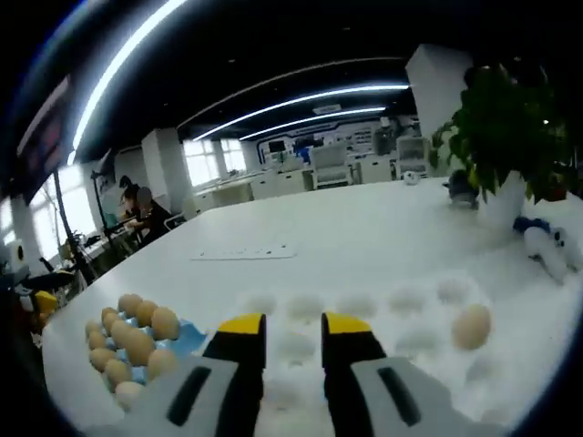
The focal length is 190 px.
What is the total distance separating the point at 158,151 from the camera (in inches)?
121.64

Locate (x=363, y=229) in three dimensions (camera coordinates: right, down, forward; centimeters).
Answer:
(15.1, 1.0, 40.1)

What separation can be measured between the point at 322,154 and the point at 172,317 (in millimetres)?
2361

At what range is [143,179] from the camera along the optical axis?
3.541 metres

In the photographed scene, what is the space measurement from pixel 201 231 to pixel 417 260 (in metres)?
0.700

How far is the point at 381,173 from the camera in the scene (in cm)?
217.8

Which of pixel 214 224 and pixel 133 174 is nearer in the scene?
pixel 214 224

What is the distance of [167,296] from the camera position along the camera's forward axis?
290 millimetres

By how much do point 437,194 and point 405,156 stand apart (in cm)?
189.0

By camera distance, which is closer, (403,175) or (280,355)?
(280,355)

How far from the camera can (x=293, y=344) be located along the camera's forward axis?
6.63 inches

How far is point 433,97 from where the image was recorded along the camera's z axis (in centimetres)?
175.7

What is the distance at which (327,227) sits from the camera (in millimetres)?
458

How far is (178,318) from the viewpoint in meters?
0.230

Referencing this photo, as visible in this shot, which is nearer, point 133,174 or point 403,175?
point 403,175

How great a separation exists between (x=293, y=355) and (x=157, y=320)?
161 millimetres

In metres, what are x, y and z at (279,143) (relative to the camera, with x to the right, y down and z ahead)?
(-0.439, -2.432, 5.300)
